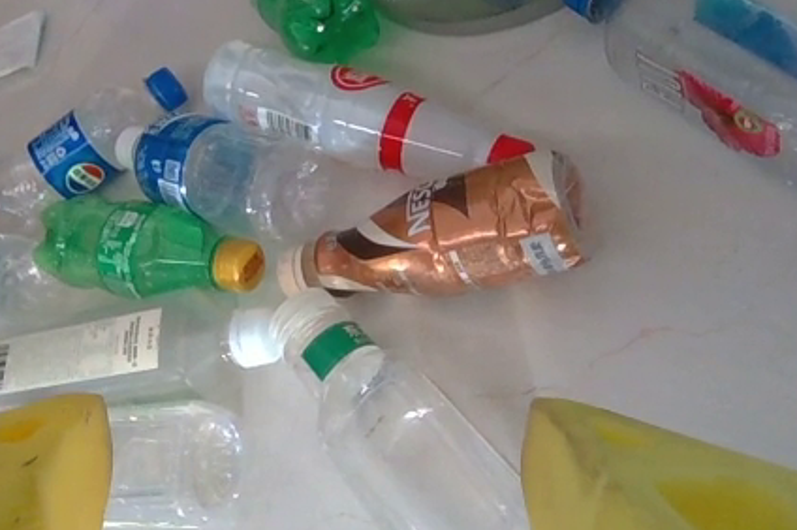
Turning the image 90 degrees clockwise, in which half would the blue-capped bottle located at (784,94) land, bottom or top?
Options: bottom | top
bottom

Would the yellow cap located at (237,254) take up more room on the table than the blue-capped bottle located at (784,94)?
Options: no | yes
no

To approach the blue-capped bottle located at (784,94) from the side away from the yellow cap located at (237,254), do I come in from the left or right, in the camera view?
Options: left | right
right

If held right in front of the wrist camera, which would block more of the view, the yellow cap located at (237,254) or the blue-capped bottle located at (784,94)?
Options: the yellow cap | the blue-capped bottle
the blue-capped bottle

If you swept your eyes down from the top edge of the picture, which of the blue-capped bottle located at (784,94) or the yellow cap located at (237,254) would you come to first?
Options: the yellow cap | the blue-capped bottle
the blue-capped bottle

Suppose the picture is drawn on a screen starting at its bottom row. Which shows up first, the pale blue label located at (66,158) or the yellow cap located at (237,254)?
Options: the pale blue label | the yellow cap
the yellow cap

